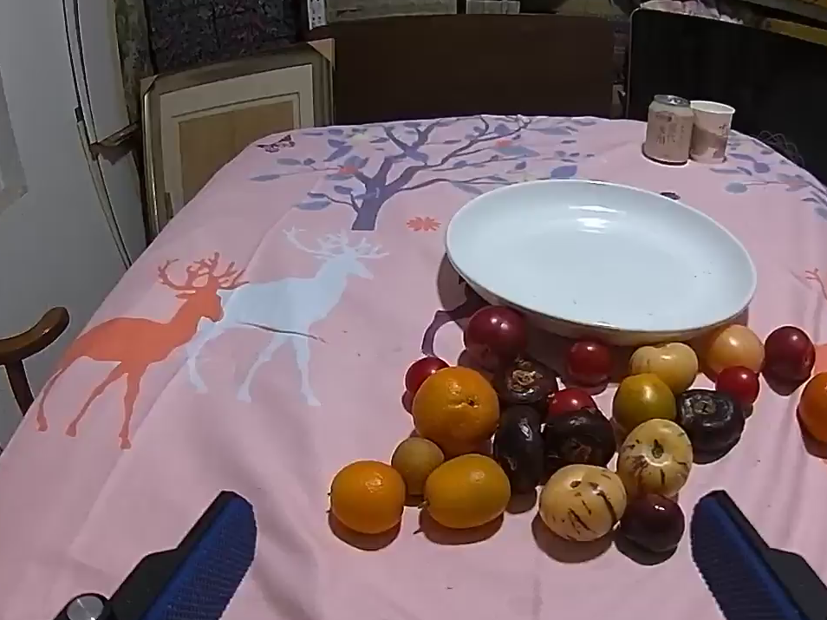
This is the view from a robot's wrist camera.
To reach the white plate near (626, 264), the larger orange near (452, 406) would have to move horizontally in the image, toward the right.
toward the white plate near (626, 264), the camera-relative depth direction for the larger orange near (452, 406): farther
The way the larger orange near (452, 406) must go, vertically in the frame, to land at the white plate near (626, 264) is up.
